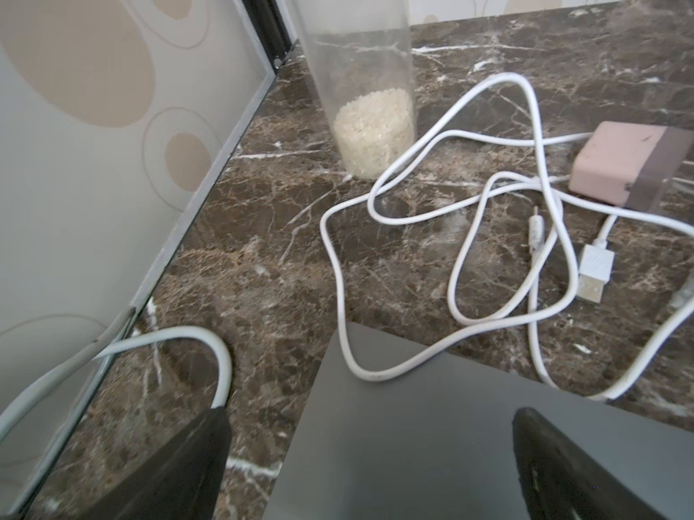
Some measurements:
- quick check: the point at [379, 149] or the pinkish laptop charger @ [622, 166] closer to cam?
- The pinkish laptop charger @ [622, 166]
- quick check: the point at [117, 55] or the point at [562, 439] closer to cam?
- The point at [562, 439]
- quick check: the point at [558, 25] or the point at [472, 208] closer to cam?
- The point at [472, 208]
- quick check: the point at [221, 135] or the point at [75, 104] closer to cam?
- The point at [75, 104]
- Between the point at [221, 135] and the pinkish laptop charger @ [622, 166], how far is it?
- About 15.5 inches
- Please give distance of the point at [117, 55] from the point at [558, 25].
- About 15.7 inches
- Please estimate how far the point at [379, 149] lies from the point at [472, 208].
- About 3.0 inches
